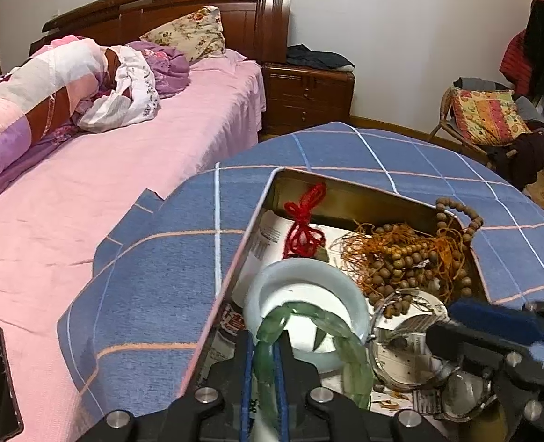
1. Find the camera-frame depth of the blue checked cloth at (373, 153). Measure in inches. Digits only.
13.1
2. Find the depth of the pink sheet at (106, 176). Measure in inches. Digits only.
21.1
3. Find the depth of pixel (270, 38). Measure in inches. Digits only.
58.0
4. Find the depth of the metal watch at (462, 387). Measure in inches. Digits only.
4.1
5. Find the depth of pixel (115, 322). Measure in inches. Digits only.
5.8
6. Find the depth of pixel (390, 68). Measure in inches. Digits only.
68.1
